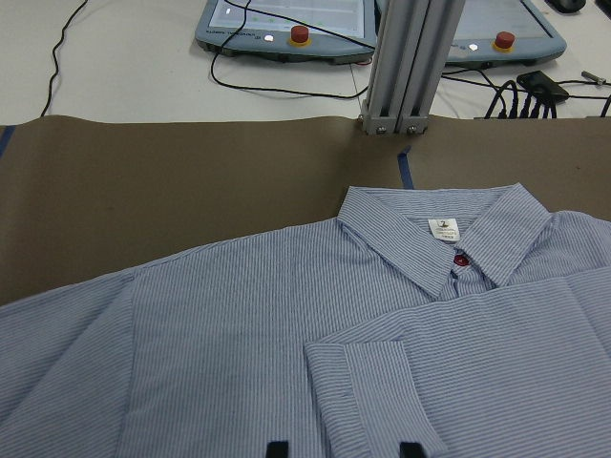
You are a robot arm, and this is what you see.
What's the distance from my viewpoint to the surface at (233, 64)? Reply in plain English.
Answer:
Estimated at 72.0 cm.
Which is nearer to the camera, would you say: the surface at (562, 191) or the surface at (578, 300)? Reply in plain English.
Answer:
The surface at (578, 300), by the look of it.
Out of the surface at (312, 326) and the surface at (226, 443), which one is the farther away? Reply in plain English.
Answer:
The surface at (312, 326), I'd say.
